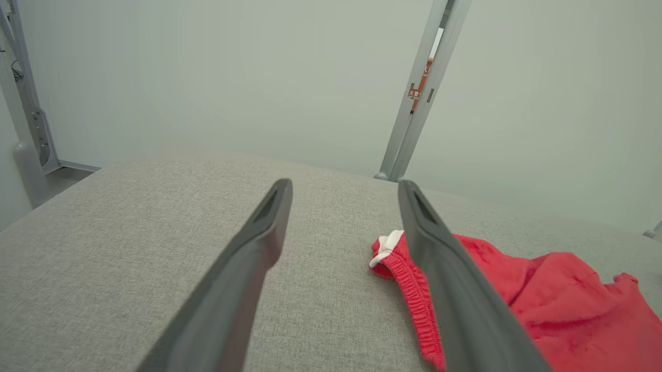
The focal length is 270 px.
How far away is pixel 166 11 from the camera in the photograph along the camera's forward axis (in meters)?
0.586

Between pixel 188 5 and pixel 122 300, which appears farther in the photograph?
pixel 188 5

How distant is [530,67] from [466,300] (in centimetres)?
78.9

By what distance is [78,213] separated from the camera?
0.277 m

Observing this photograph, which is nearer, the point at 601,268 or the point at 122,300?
the point at 122,300

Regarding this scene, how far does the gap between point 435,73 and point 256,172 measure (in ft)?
1.670

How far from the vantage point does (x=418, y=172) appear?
778 millimetres

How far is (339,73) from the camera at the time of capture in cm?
64.5

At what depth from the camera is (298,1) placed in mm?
569

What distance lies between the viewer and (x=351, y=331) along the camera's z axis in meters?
0.217

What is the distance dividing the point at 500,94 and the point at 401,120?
25.6 centimetres

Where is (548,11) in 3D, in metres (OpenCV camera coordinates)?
(0.496, -0.399, 0.555)

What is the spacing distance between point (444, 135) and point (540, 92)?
256 millimetres

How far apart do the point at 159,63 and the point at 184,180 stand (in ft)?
1.582

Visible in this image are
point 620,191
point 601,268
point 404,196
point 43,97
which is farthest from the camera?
point 620,191

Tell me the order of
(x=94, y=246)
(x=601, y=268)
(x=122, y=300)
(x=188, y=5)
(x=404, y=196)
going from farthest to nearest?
(x=188, y=5) > (x=601, y=268) > (x=94, y=246) > (x=122, y=300) > (x=404, y=196)

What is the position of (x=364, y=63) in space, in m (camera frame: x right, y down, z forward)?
(0.081, -0.299, 0.631)

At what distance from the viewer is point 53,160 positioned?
2.536ft

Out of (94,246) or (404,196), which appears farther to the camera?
(94,246)

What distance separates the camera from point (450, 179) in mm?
787

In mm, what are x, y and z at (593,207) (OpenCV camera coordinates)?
(855, 72, 822)

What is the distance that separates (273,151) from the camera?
0.759 m

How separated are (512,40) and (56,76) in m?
1.159
